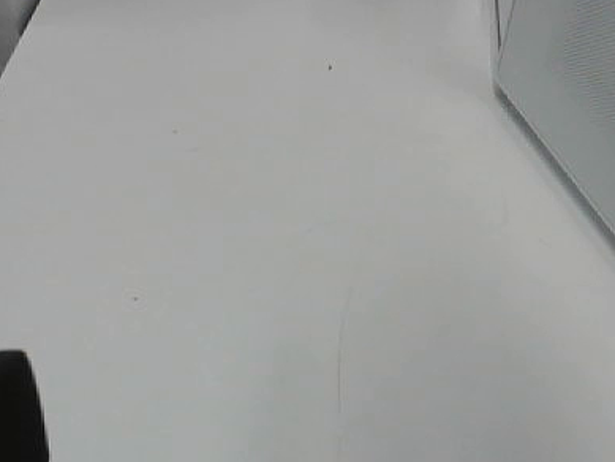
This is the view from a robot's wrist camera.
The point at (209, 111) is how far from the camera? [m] It's 0.538 meters away.
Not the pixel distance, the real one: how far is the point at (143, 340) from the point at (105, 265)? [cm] It's about 5.9 centimeters.
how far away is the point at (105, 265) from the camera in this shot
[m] The camera is 0.454 meters from the point at (105, 265).
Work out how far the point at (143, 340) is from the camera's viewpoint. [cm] Approximately 42.1 centimeters.
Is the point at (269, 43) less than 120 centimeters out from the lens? Yes.
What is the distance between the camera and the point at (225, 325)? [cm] 42.6 centimeters or so.
